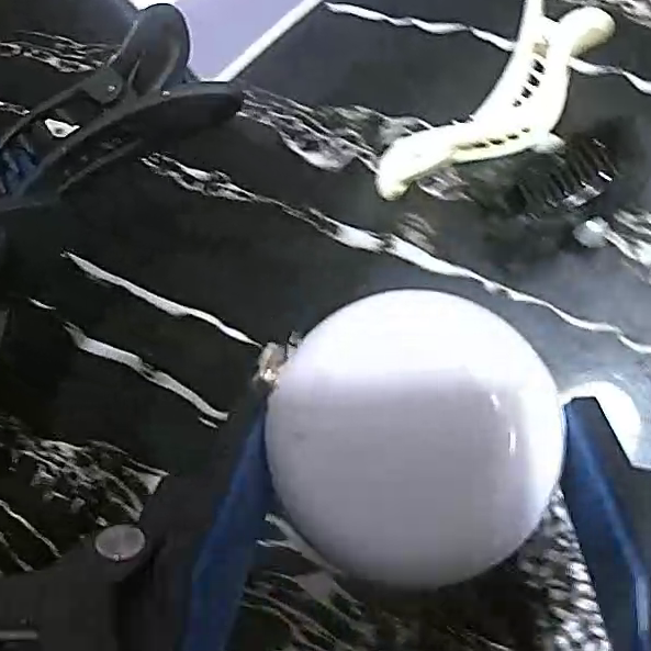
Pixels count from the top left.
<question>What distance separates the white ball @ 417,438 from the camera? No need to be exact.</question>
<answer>The depth of the white ball @ 417,438 is 10 cm.</answer>
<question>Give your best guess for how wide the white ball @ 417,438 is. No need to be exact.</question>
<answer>The estimated width of the white ball @ 417,438 is 5 cm.</answer>
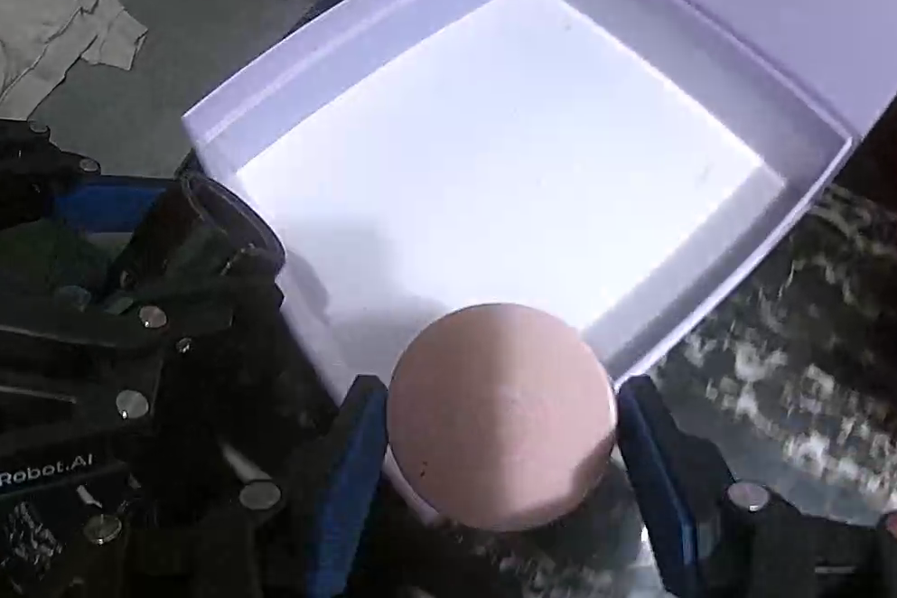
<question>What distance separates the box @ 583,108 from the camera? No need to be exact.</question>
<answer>The depth of the box @ 583,108 is 28 cm.</answer>
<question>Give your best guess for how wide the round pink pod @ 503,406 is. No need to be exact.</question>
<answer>The estimated width of the round pink pod @ 503,406 is 5 cm.</answer>
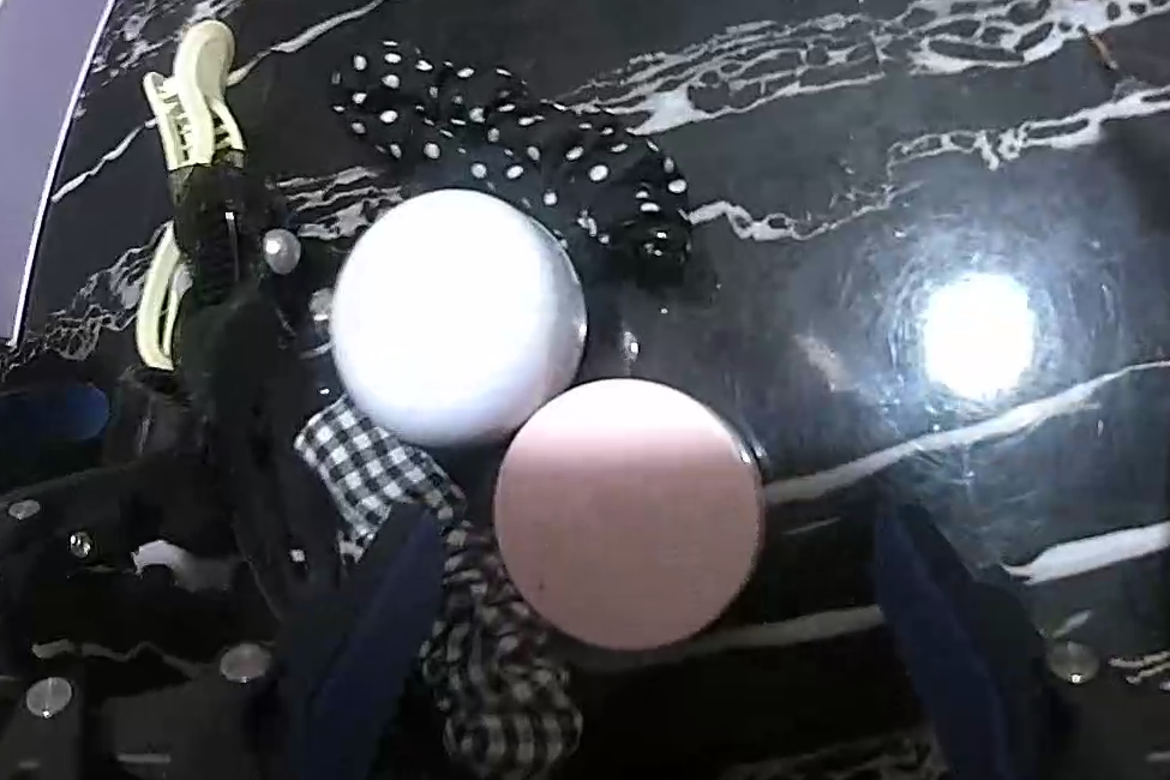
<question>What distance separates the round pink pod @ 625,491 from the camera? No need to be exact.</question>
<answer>The depth of the round pink pod @ 625,491 is 13 cm.</answer>
